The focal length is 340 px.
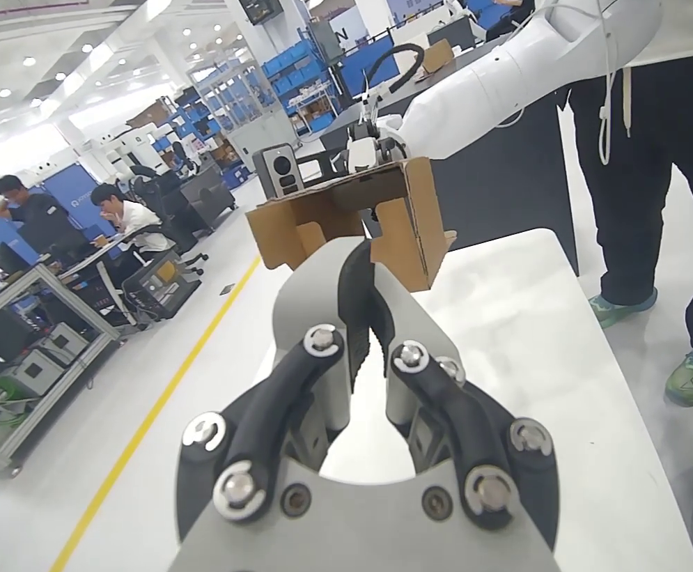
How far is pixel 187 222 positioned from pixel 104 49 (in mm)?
4473

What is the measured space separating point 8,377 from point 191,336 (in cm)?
122.3

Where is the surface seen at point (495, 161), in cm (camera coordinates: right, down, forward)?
(48.4, -40.2, 102.9)

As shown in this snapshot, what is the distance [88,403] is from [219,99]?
189.67 inches

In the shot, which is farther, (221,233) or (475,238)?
(221,233)

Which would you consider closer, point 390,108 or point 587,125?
point 587,125

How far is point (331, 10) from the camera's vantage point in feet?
19.698

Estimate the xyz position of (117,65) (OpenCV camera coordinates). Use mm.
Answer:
(-4210, -4009, 5811)

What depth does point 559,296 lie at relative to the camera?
46.9cm

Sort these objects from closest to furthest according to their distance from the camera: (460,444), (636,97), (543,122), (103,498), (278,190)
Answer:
(460,444)
(278,190)
(636,97)
(543,122)
(103,498)

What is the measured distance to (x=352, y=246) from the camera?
11.8 centimetres

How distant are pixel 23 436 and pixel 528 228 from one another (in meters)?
3.194

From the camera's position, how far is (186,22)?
5954 millimetres

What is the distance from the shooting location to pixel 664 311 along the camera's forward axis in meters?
1.012

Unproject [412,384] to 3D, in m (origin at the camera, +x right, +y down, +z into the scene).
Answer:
(0.016, 0.024, 0.082)

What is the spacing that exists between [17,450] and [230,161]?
16.250ft

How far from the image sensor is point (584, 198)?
1569mm

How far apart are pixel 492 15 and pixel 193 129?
5.076 meters

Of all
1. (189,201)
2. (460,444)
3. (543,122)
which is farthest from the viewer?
(189,201)

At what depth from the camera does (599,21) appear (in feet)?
0.994

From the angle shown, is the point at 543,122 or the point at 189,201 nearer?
the point at 543,122

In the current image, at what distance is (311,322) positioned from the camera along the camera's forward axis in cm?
9.8

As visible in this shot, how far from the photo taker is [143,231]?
2.974 m
